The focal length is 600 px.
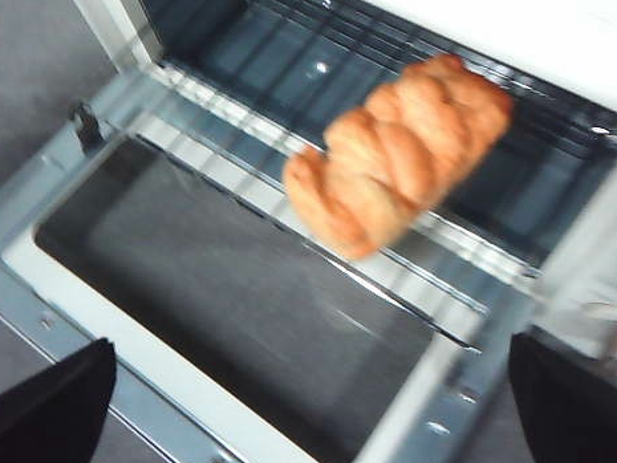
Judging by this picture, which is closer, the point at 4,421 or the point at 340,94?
the point at 4,421

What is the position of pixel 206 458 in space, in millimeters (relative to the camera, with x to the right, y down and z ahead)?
(-48, 108, 289)

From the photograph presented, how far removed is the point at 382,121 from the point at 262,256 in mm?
143

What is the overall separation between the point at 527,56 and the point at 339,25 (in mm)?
266

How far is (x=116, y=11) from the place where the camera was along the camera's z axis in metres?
0.330

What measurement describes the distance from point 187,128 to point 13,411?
1.089 ft

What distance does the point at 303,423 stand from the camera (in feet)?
1.079

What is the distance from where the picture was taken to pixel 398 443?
0.291 meters

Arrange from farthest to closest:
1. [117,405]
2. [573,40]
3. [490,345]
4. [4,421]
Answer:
[490,345] → [117,405] → [573,40] → [4,421]

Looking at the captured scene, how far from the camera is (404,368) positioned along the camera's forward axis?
1.097 feet

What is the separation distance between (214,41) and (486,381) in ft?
0.923

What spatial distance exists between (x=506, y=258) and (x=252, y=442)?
15.2 cm

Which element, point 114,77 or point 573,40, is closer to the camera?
point 573,40

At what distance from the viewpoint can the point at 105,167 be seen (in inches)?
16.11

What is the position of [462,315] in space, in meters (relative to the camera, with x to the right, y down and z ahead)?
(0.087, 0.047, 0.340)

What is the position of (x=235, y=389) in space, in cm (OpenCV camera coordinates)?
(-4.1, 8.9, 34.0)

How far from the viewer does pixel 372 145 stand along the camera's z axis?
0.250 m

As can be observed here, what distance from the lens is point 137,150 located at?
412 millimetres

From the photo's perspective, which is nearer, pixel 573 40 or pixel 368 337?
pixel 573 40

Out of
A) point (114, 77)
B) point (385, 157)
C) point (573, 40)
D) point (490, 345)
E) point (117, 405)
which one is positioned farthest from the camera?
point (114, 77)

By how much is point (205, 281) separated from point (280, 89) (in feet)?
0.458

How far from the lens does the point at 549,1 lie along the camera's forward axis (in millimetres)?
167

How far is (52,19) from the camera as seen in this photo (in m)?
0.470
